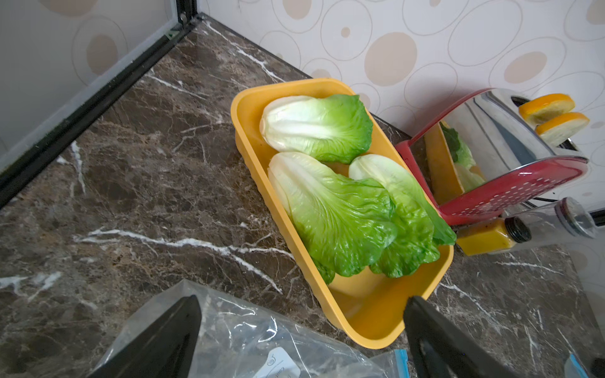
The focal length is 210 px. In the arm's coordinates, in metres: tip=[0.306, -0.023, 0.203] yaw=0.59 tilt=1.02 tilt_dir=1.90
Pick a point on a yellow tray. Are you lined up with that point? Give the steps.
Yellow tray: pixel (362, 301)
Where the gripper would land if lowered straight down: (238, 310)
Error right in the image ≈ 0.174 m
Error up in the image ≈ 0.011 m
Image right, in the arm's axes = (cos(yaw), sin(yaw)) = (cos(0.59), sin(0.59)) = (0.831, 0.556)
Image up, in the arm's axes = (-sin(yaw), cos(yaw)) = (-0.556, 0.831)
Move = error right * image right + error up * image up = 0.174 * (0.831, 0.556) + 0.011 * (-0.556, 0.831) = (0.138, 0.106) m
New position = tip + move = (0.306, -0.023) + (0.138, 0.106) = (0.444, 0.083) m
Distance to move = sqrt(0.138^2 + 0.106^2) = 0.174 m
Lined up (within 0.02 m)? 0.174 >= 0.02, so no
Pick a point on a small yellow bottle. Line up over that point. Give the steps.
Small yellow bottle: pixel (496, 234)
Where the gripper would land if lowered straight down: (238, 310)
Error right in the image ≈ 0.423 m
Error up in the image ≈ 0.110 m
Image right, in the arm's axes = (cos(yaw), sin(yaw)) = (cos(0.59), sin(0.59)) = (0.831, 0.556)
Image up, in the arm's axes = (-sin(yaw), cos(yaw)) = (-0.556, 0.831)
Move = error right * image right + error up * image up = 0.423 * (0.831, 0.556) + 0.110 * (-0.556, 0.831) = (0.290, 0.327) m
New position = tip + move = (0.306, -0.023) + (0.290, 0.327) = (0.596, 0.304) m
Distance to move = sqrt(0.290^2 + 0.327^2) = 0.437 m
Lined up before moving (within 0.02 m)? 0.437 >= 0.02, so no
